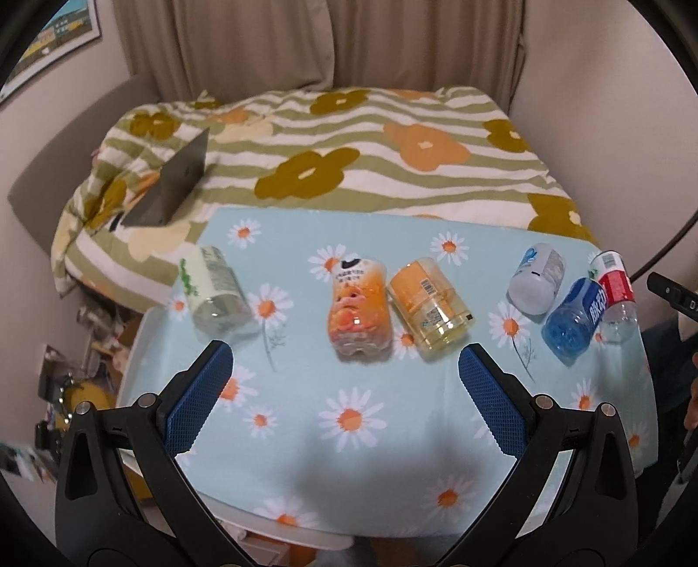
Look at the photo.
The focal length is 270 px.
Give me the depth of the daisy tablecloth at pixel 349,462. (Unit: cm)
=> About 20 centimetres
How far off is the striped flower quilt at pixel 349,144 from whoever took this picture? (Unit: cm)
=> About 76 centimetres
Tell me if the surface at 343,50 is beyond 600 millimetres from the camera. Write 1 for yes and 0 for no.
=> 1
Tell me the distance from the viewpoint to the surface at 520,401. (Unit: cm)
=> About 7 centimetres
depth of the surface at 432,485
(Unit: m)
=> About 0.18 metres
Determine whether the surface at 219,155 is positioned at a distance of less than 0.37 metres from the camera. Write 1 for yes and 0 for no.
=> 0
